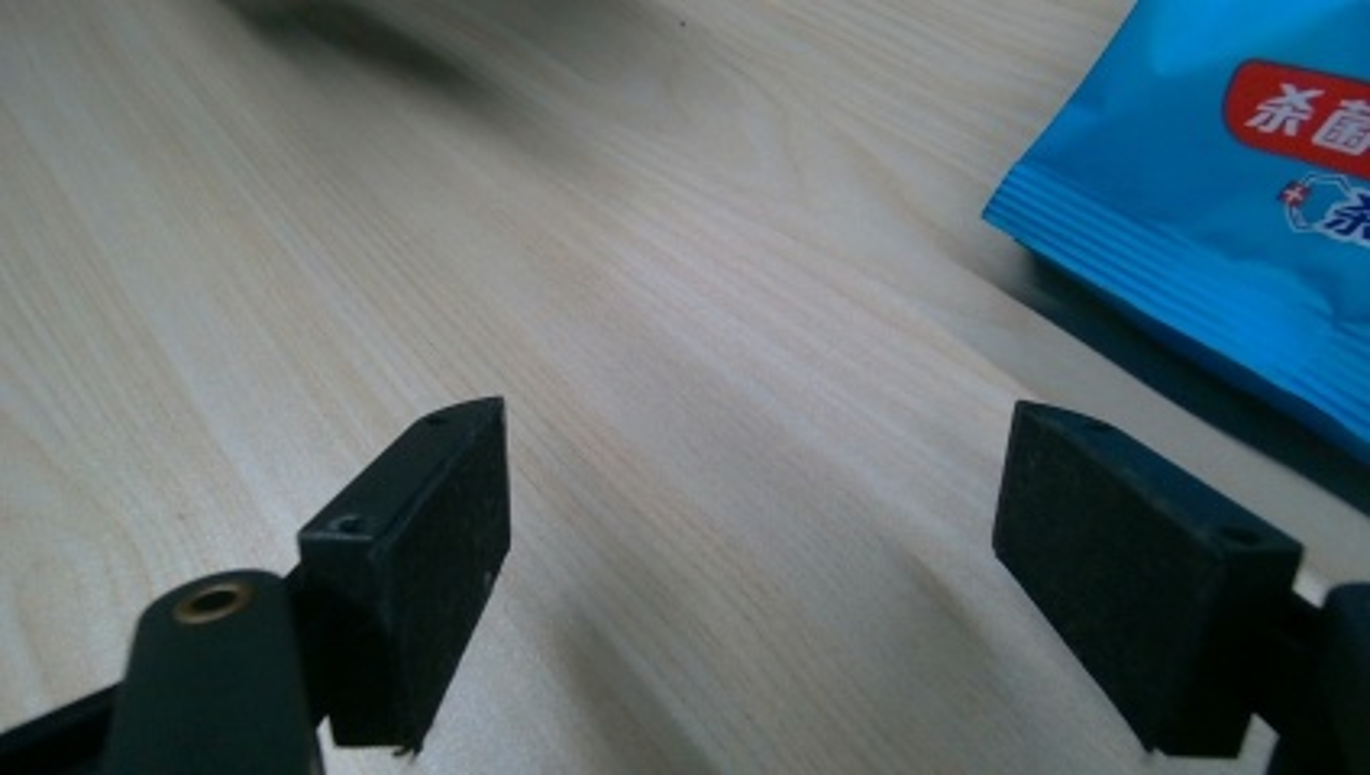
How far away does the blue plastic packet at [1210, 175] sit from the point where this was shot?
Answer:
0.107 m
